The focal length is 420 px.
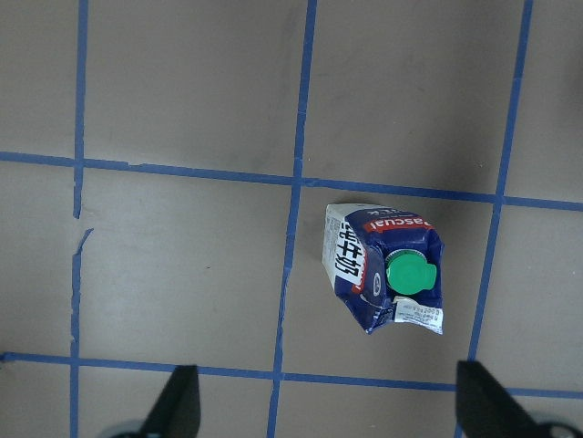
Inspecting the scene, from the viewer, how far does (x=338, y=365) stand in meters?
0.522

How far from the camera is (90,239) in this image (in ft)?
1.592

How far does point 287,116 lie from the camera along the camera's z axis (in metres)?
0.472

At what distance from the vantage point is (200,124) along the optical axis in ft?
1.542

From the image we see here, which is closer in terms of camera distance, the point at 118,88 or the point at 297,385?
the point at 118,88

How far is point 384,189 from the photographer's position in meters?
0.489

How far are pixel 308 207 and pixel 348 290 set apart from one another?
0.485 ft

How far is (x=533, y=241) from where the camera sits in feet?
1.660

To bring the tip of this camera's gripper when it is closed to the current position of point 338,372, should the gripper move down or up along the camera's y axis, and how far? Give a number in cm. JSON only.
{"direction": "down", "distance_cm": 13.4}

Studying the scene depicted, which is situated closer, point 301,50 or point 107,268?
point 301,50

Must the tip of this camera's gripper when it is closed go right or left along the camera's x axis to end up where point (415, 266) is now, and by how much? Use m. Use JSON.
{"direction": "right", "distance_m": 0.075}

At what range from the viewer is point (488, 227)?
501 mm

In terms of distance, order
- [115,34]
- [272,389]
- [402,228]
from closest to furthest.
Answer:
[402,228] < [115,34] < [272,389]

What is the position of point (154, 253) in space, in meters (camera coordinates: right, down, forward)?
(-0.166, 0.043, 0.491)

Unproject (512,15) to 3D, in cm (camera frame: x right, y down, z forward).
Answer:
(23.9, -22.2, 46.4)

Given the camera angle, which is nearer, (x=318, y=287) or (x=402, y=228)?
(x=402, y=228)

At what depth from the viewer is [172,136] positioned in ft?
1.545

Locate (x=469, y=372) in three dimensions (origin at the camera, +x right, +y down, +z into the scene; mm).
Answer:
(55, 50, 135)

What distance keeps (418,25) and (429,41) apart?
2.1 centimetres

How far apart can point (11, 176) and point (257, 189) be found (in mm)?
276

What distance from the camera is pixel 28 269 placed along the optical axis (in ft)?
1.600

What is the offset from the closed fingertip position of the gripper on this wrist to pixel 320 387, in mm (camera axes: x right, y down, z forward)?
(18, 153, 365)

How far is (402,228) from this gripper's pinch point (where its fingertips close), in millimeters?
182

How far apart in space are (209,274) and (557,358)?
0.449 metres

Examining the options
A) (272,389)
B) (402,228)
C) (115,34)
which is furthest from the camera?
(272,389)

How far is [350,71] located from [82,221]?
34.7 cm

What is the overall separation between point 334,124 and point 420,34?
0.444ft
